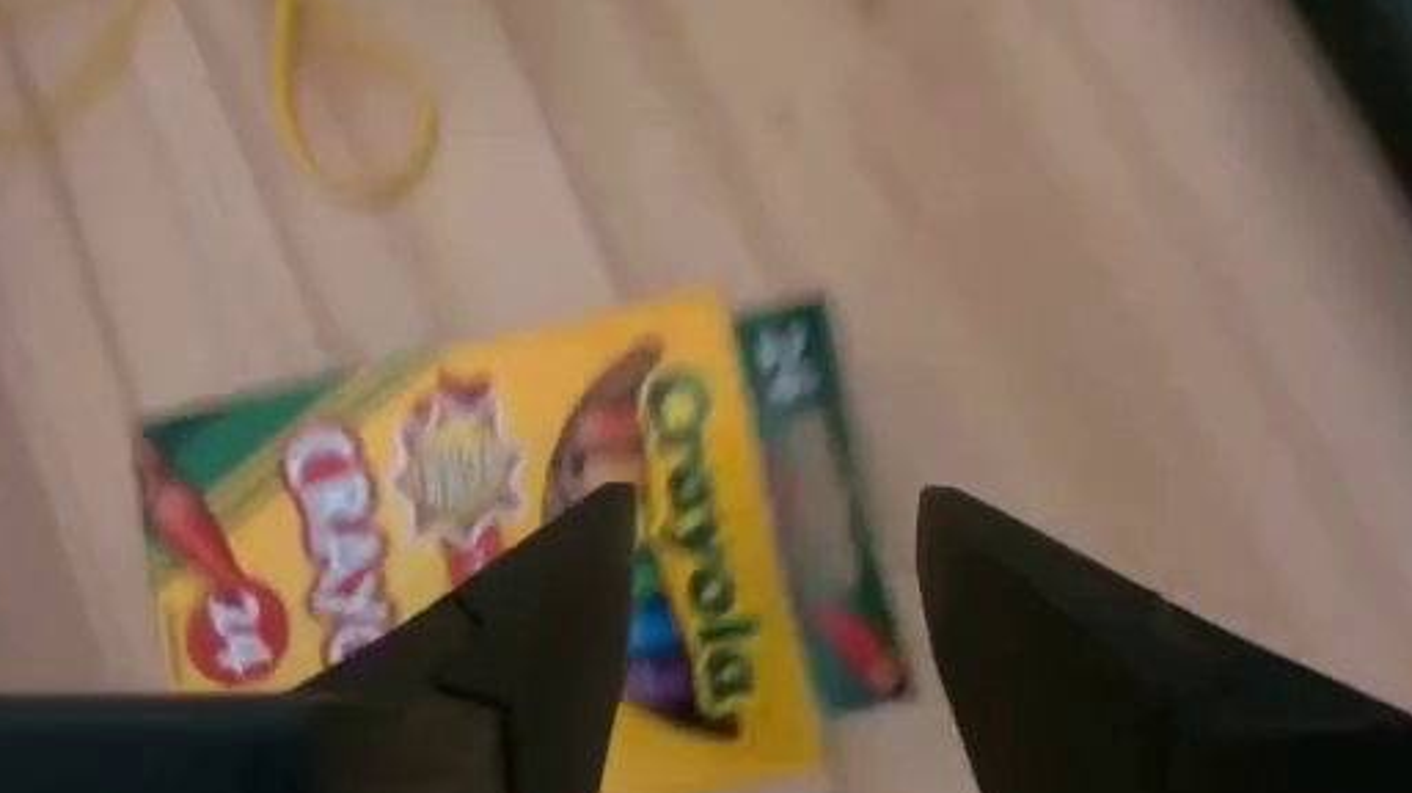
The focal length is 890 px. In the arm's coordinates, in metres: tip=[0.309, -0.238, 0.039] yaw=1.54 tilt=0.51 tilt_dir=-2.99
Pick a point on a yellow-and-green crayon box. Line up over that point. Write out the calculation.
Yellow-and-green crayon box: at (339, 488)
Going straight down, the gripper lands at: (795, 511)
Error right in the picture ≈ -0.068 m
Error up in the picture ≈ 0.003 m
Picture right, in the arm's axes = (cos(yaw), sin(yaw)) = (cos(1.54), sin(1.54)) = (0.031, 1.000)
Picture up, in the arm's axes = (-sin(yaw), cos(yaw)) = (-1.000, 0.031)
Move = error right × picture right + error up × picture up = -0.068 × (0.031, 1.000) + 0.003 × (-1.000, 0.031) = (-0.005, -0.068) m
New position = tip + move = (0.309, -0.238) + (-0.005, -0.068) = (0.304, -0.306) m
Length of the move = √((-0.005)² + (-0.068)²) = 0.068 m
Lined up to begin with (within 0.02 m)? 0.068 ≥ 0.02, so no
